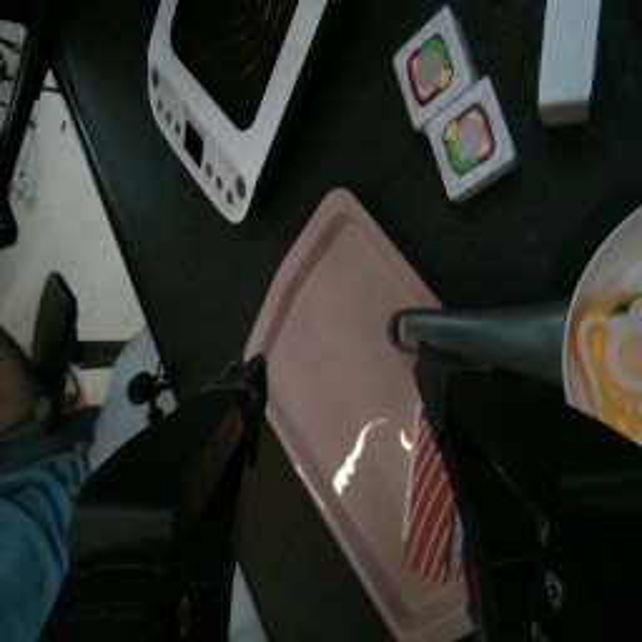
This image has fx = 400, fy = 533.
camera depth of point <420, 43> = 0.24 meters
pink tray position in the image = <327, 377>
